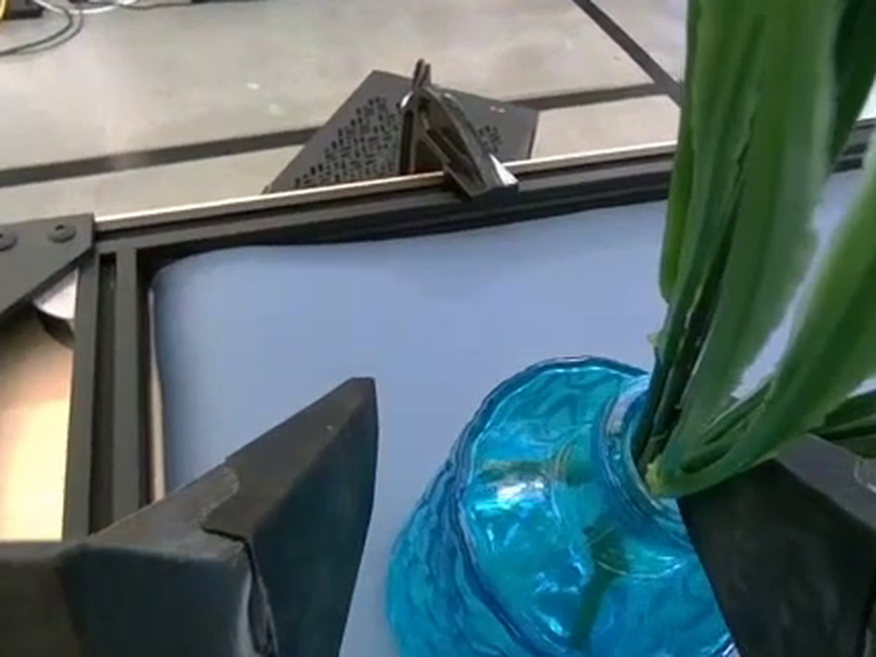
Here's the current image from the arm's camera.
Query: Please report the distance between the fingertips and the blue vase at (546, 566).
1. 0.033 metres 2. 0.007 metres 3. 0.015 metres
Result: 1
